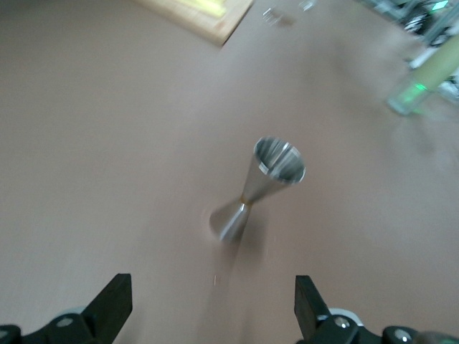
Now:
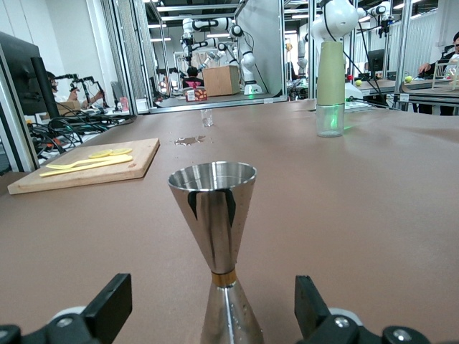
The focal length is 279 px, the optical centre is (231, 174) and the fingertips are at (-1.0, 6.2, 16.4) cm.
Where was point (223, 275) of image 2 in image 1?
[247, 199]
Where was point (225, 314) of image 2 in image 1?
[233, 215]
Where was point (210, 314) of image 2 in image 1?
[226, 209]
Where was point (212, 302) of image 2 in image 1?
[232, 205]
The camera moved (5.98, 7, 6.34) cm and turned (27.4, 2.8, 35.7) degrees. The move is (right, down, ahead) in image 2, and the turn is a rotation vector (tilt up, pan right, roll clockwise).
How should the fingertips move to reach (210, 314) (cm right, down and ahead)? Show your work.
In image 1: (226, 209)
Lens distortion: small
Corrected for the turn = (226, 209) rotated by (-27.4, -2.8, -35.7) degrees = (283, 356)
Parallax in x = 283 − 210 = 73 px
Pixels from centre = 283 − 231 = 52 px
Depth = (focal length × move right − pixels from centre × move ahead) ÷ parallax = (279 × 5.98 − 52 × 6.34) ÷ 73 = (1668.42 − 329.68) ÷ 73 = 1338.74 ÷ 73 = 18.3 cm
Right of the camera = (x − centre x) × depth ÷ focal length = (210 − 231) × 18.3 ÷ 279 = -1.4 cm
Down from the camera = (y − centre y) × depth ÷ focal length = (314 − 174) × 18.3 ÷ 279 = 9.2 cm
From the fingertips = (right, down, depth) − fingertips = (-1.4, 9.2, 18.3) − (-1.0, 6.2, 16.4) = (-0.4, 3.0, 1.9) cm
Would the fingertips close on that exact spot? no
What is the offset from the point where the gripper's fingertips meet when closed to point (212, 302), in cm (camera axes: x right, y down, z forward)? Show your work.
In image 1: (232, 205)
Lens distortion: small
Corrected for the turn = (232, 205) rotated by (-27.4, -2.8, -35.7) degrees = (285, 346)
Parallax in x = 285 − 212 = 73 px
Pixels from centre = 285 − 231 = 54 px
Depth = (focal length × move right − pixels from centre × move ahead) ÷ parallax = (279 × 5.98 − 54 × 6.34) ÷ 73 = (1668.42 − 342.36) ÷ 73 = 1326.06 ÷ 73 = 18.2 cm
Right of the camera = (x − centre x) × depth ÷ focal length = (212 − 231) × 18.2 ÷ 279 = -1.2 cm
Down from the camera = (y − centre y) × depth ÷ focal length = (302 − 174) × 18.2 ÷ 279 = 8.3 cm
From the fingertips = (right, down, depth) − fingertips = (-1.2, 8.3, 18.2) − (-1.0, 6.2, 16.4) = (-0.2, 2.1, 1.8) cm
Would the fingertips close on that exact spot? no
